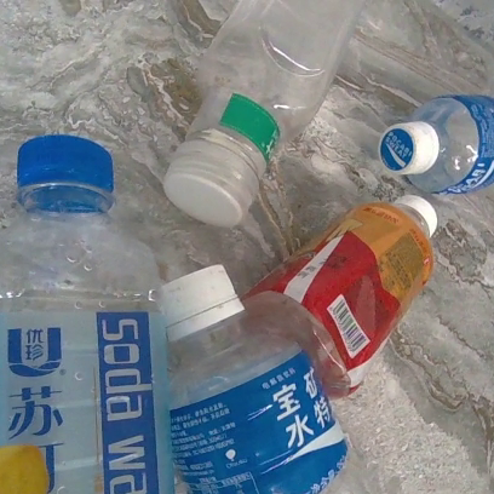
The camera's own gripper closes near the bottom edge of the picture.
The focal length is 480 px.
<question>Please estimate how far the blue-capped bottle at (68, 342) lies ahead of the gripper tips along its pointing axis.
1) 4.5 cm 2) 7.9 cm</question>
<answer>1</answer>
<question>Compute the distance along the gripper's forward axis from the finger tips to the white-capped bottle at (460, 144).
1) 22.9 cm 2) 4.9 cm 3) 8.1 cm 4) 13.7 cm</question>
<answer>1</answer>
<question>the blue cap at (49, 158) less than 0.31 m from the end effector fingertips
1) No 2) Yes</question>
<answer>2</answer>
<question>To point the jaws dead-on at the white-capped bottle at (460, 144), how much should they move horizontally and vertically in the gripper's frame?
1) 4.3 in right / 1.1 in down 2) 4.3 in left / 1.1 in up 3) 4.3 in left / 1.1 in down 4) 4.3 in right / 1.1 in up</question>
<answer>4</answer>
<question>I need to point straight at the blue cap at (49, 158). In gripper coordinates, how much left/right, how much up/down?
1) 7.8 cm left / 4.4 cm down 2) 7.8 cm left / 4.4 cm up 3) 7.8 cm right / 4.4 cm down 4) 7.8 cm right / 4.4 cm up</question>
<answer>2</answer>
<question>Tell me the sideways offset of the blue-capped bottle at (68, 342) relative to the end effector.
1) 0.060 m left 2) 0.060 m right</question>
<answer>1</answer>
